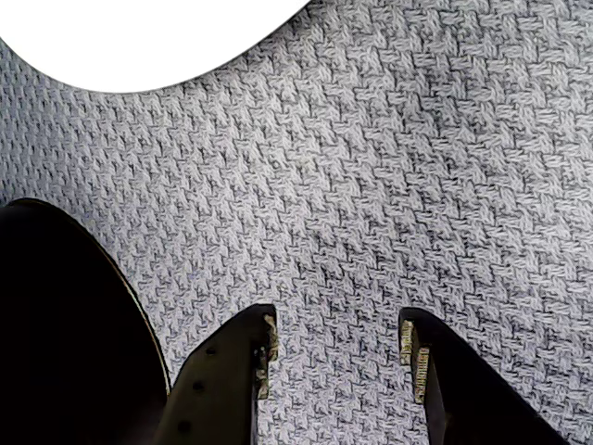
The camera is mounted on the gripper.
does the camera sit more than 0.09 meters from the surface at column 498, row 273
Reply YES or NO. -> YES.
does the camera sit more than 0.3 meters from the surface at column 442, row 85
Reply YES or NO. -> NO.
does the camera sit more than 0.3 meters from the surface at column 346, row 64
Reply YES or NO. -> NO.
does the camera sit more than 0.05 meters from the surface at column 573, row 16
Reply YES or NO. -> YES.
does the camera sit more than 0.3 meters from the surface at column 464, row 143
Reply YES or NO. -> NO.
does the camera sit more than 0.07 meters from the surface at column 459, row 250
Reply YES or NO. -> YES.
